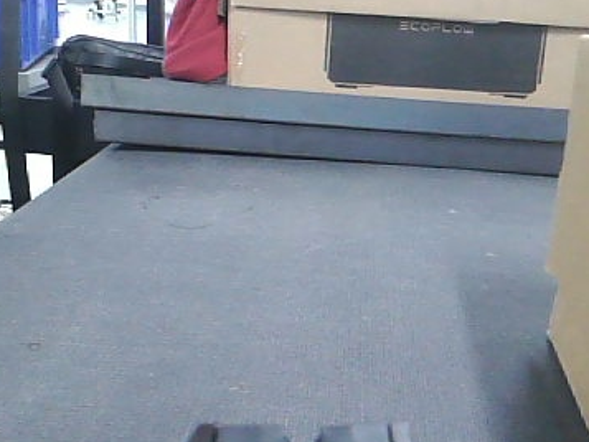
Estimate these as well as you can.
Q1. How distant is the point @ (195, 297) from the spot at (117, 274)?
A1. 0.07m

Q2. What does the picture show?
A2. A flat grey-blue surface with cardboard boxes, a red item and a black bag around its edges, and gripper tips at the bottom.

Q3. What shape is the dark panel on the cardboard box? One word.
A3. Rectangular

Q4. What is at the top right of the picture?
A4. It is a cardboard box with a dark printed panel.

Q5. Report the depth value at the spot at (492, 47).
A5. 0.96m

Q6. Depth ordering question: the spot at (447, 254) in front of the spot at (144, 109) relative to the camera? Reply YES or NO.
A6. YES

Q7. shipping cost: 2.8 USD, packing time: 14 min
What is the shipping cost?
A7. The shipping cost is 2.8 USD.

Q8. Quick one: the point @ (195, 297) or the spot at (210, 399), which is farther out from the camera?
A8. the point @ (195, 297)

